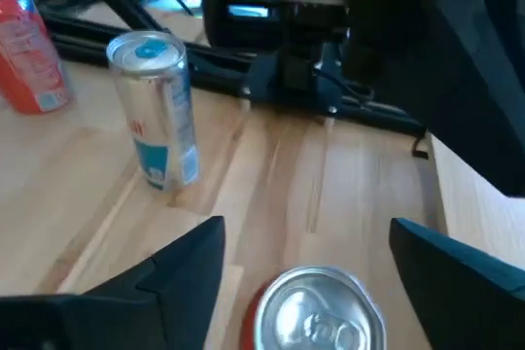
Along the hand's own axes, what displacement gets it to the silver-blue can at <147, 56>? left: 4.2 in; up: 2.2 in; forward: 5.3 in
